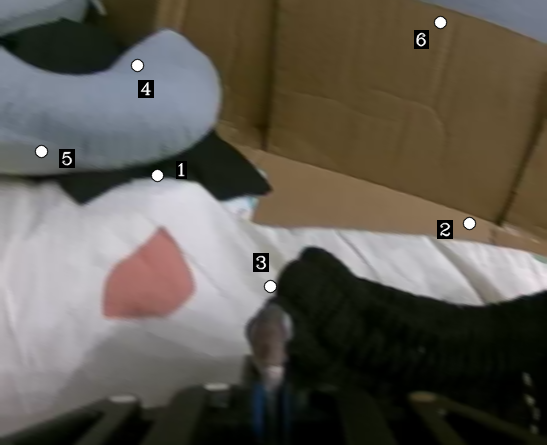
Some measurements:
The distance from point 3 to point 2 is 28 centimetres.
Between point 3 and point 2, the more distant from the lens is point 2.
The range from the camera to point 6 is 38 centimetres.
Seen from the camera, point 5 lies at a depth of 29 centimetres.
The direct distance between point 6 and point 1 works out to 31 centimetres.
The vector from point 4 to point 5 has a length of 11 centimetres.
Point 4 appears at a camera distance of 35 centimetres.
